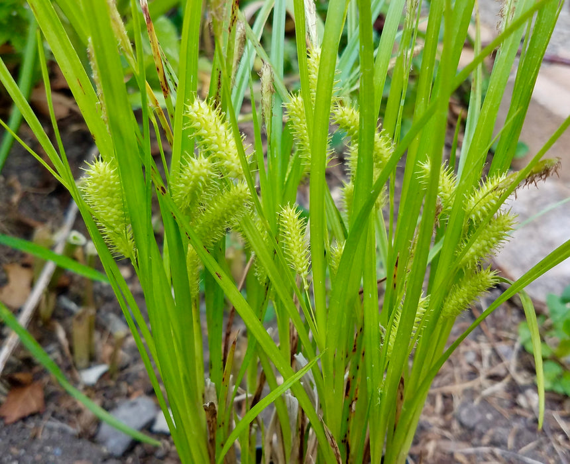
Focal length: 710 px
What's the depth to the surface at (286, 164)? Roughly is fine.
0.21 meters, roughly.
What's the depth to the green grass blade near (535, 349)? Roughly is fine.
0.19 meters, roughly.
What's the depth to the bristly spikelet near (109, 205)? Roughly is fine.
0.17 meters, roughly.
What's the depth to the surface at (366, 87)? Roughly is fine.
0.16 meters, roughly.
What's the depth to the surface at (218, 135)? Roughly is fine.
0.16 meters, roughly.
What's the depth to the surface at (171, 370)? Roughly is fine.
0.19 meters, roughly.
